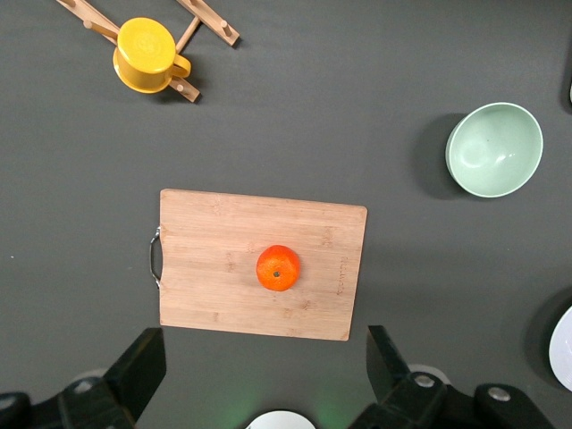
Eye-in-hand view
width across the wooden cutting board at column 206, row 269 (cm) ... 32.6
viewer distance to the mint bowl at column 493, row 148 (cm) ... 53.6
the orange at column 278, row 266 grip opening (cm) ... 6.7
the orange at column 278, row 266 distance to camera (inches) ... 20.4
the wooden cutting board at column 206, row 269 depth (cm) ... 58.0
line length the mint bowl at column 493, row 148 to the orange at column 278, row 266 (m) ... 0.381
